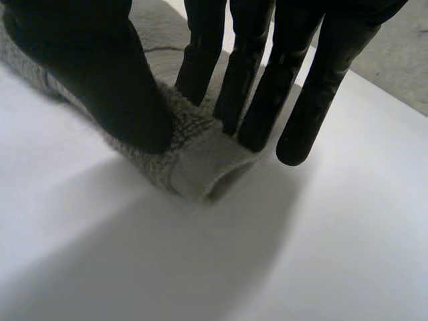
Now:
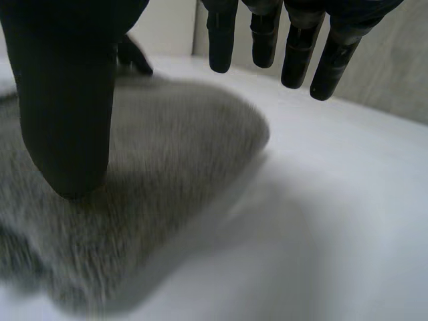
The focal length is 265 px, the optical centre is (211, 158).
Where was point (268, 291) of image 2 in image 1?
out of view
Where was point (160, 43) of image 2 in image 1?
out of view
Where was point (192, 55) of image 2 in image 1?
out of view
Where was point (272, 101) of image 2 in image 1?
out of view
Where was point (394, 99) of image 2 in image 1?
out of view
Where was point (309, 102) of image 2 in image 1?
out of view
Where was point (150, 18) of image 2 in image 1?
out of view
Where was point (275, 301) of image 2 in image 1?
out of view
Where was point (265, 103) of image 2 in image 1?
out of view
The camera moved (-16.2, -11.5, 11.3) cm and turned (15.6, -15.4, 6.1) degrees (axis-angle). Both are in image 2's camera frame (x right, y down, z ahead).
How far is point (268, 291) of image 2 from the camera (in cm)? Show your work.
Match in image 1: out of view, so can't triangulate
Depth by eye ≈ 13.5 cm
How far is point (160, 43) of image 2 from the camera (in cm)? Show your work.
Match in image 1: out of view, so can't triangulate
Depth by eye ≈ 78.6 cm
